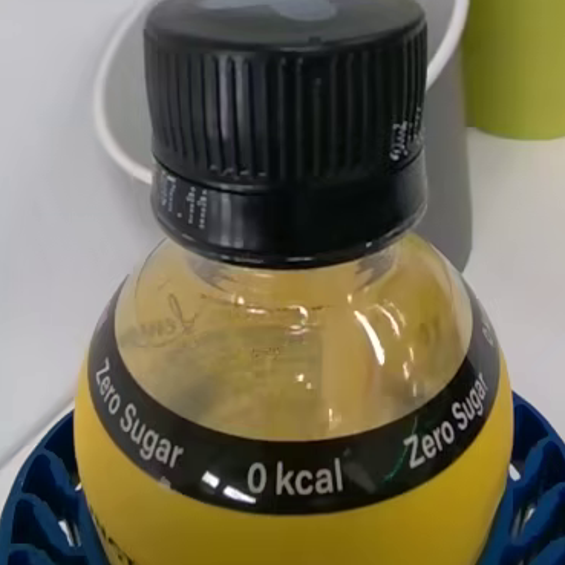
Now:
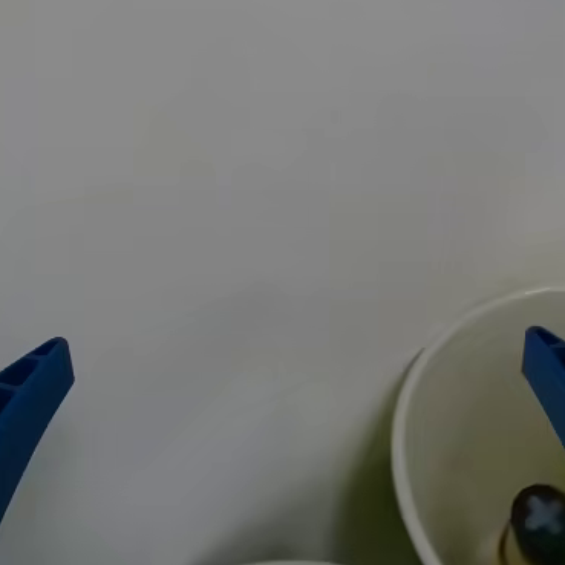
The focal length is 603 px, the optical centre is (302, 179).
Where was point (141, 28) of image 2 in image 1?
out of view
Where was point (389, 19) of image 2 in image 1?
out of view
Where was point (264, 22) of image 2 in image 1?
out of view
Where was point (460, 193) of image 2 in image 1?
out of view
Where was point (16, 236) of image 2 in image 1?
out of view
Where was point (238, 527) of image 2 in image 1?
out of view
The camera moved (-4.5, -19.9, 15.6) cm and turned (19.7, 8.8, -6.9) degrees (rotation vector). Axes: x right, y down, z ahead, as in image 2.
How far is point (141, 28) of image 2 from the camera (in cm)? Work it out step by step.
Match in image 1: out of view, so can't triangulate
Depth by eye ≈ 18.9 cm
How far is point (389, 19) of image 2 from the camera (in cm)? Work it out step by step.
Match in image 1: out of view, so can't triangulate
Depth by eye ≈ 25.2 cm
